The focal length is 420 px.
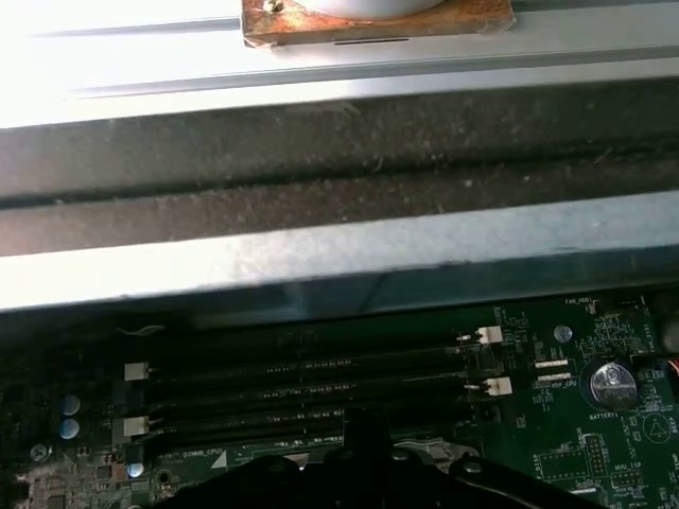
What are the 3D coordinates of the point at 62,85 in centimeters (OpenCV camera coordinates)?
(-15.7, -9.8, 23.4)

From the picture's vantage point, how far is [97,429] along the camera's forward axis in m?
0.174

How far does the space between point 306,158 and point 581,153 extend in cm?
2.9

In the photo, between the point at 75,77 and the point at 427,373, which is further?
the point at 75,77

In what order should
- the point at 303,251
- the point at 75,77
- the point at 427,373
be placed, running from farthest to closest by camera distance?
the point at 75,77 → the point at 427,373 → the point at 303,251

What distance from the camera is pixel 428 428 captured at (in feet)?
0.579

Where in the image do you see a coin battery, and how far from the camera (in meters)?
(607, 382), 0.179 meters

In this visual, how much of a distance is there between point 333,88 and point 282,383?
0.532 ft

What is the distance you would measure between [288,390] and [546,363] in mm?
115

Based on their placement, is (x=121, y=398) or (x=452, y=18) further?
(x=452, y=18)

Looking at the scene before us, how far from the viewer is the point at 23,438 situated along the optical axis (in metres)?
0.173

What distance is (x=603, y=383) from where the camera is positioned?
7.03 inches

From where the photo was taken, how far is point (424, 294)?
15.7 centimetres

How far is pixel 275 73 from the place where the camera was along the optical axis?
0.238 metres

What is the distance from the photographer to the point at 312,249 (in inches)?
1.62

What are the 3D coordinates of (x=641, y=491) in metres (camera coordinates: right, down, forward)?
(0.127, 0.098, 0.175)

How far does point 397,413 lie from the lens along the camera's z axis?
0.581ft

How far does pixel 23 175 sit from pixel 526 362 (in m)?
0.193
